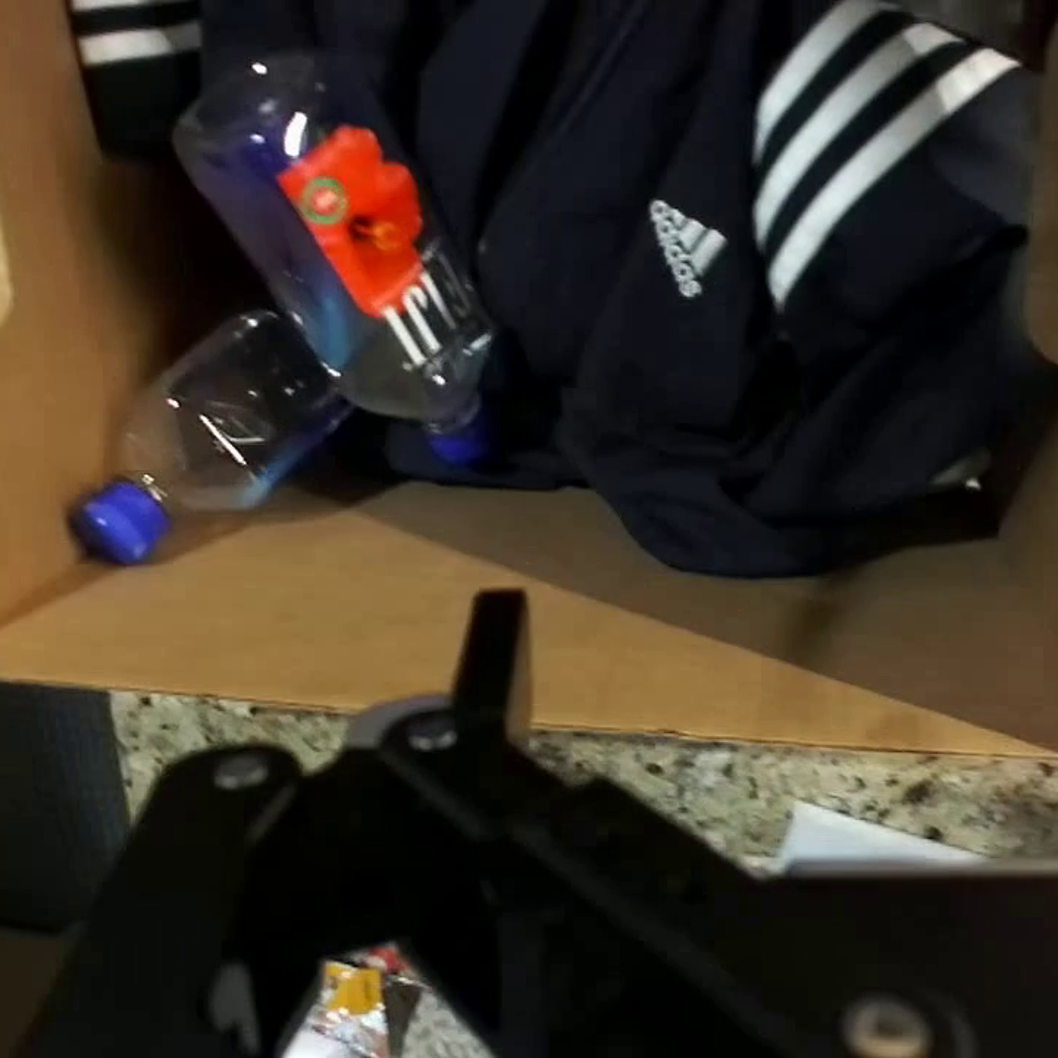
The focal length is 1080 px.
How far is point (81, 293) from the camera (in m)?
0.433
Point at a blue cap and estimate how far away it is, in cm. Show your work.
Position in the image: (121, 519)
Opposite edges: (92, 552), (151, 493)
Span in pixels = √((151 − 92)² + (552 − 493)²) = 83 px
Real span ≈ 3.4 cm
Depth = focal length × real span / span in pixels = 1080 × 3.4 / 83 = 44.2 cm
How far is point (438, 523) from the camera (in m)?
0.488
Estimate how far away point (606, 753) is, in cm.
50.5
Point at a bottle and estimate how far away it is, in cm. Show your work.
Position in the image: (238, 413)
Opposite edges: (146, 391), (256, 503)
Span in pixels = √((256 − 146)² + (503 − 391)²) = 157 px
Real span ≈ 6.3 cm
Depth = focal length × real span / span in pixels = 1080 × 6.3 / 157 = 43.3 cm
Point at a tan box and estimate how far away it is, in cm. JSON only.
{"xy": [930, 651], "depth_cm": 36.7}
